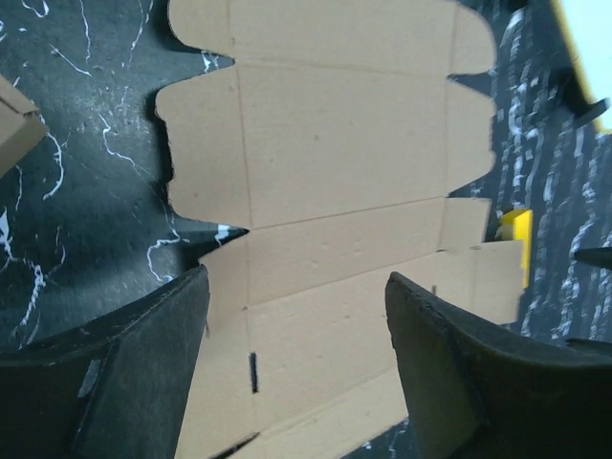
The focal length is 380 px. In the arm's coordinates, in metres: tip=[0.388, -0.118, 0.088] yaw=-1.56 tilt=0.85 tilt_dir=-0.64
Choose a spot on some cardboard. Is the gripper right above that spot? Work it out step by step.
Cardboard: pixel (330, 143)
Spot straight below the gripper: (220, 239)
Gap right in the picture ≈ 0.075 m
Gap up in the picture ≈ 0.052 m
Picture right, in the arm's axes = (cos(yaw), sin(yaw)) = (cos(-1.56), sin(-1.56)) = (0.011, -1.000)
Picture up, in the arm's axes = (-sin(yaw), cos(yaw)) = (1.000, 0.011)
Move = gap right * picture right + gap up * picture up = 0.075 * (0.011, -1.000) + 0.052 * (1.000, 0.011) = (0.053, -0.074) m
Goal = tip + move = (0.388, -0.118) + (0.053, -0.074) = (0.441, -0.192) m
Distance to move = sqrt(0.053^2 + (-0.074)^2) = 0.091 m
Lined up (within 0.02 m)? 0.091 >= 0.02, so no
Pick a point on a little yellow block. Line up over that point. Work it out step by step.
Little yellow block: pixel (517, 222)
Spot straight below the gripper: (220, 239)
Gap right in the picture ≈ 0.293 m
Gap up in the picture ≈ -0.021 m, after correcting for the viewing angle (in raw pixels, the point is above the landing spot)
Picture right, in the arm's axes = (cos(yaw), sin(yaw)) = (cos(-1.56), sin(-1.56)) = (0.011, -1.000)
Picture up, in the arm's axes = (-sin(yaw), cos(yaw)) = (1.000, 0.011)
Move = gap right * picture right + gap up * picture up = 0.293 * (0.011, -1.000) + (-0.021) * (1.000, 0.011) = (-0.018, -0.293) m
Goal = tip + move = (0.388, -0.118) + (-0.018, -0.293) = (0.370, -0.411) m
Distance to move = sqrt((-0.018)^2 + (-0.293)^2) = 0.294 m
Lined up before the move (within 0.02 m)? 0.294 >= 0.02, so no
